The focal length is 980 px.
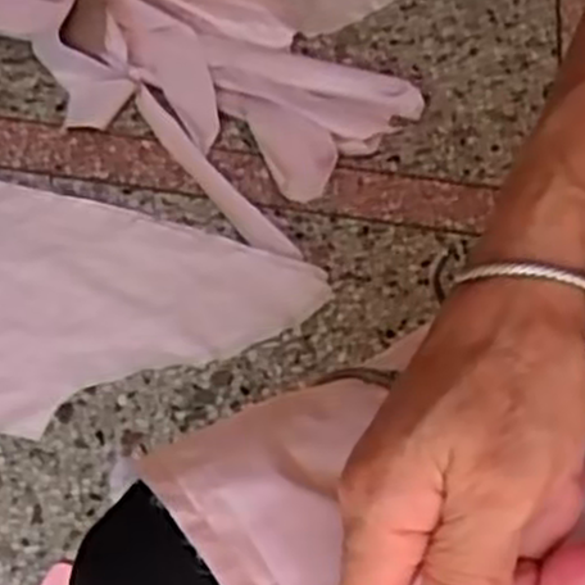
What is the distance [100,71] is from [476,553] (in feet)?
2.949

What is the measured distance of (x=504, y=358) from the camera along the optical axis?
276 millimetres

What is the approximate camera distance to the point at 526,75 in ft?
3.835

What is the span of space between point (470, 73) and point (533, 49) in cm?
9.1

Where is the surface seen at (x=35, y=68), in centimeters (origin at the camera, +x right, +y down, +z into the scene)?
(-28.5, -24.5, 109.4)

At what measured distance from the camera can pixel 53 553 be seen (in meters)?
0.786

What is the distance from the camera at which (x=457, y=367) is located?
280 millimetres

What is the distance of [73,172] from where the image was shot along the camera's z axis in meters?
1.024

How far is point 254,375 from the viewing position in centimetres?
90.7

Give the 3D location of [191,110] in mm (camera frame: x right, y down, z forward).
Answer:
(-110, -194, 1078)

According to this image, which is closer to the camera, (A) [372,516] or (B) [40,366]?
(A) [372,516]

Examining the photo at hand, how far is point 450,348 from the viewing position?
0.942 feet

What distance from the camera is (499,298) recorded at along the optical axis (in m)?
0.288

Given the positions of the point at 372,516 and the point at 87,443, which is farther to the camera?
the point at 87,443

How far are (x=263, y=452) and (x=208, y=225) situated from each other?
660mm

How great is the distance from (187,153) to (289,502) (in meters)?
0.760

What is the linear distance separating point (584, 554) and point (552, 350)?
6.9cm

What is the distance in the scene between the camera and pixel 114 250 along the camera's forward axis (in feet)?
3.196

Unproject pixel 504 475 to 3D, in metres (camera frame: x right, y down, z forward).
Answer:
(0.057, 0.050, 0.265)

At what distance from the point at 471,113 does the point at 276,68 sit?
223mm
